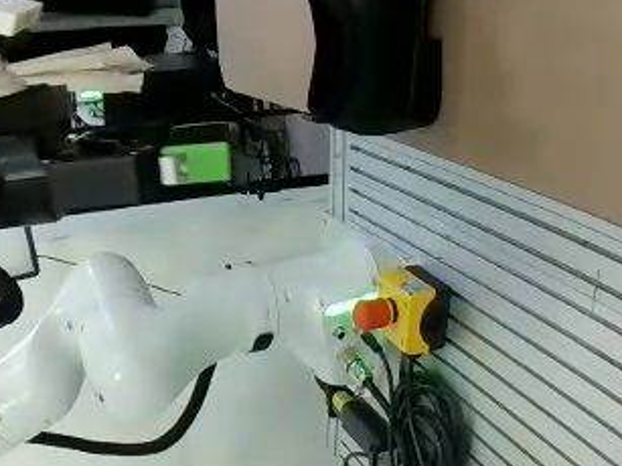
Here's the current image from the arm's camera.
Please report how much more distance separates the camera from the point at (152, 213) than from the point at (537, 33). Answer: About 0.757 m.
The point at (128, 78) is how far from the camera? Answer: About 2.048 m.
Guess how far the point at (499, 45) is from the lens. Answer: About 0.495 m.
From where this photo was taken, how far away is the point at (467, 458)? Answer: About 0.840 m.
